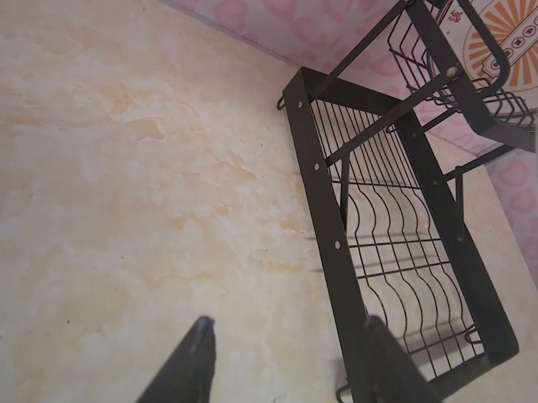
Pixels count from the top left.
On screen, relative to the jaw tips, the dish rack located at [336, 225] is higher.
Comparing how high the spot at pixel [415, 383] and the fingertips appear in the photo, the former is lower.
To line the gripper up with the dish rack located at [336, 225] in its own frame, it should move 0.060 m right and 0.140 m down.
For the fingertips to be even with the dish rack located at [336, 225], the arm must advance 0.226 m.
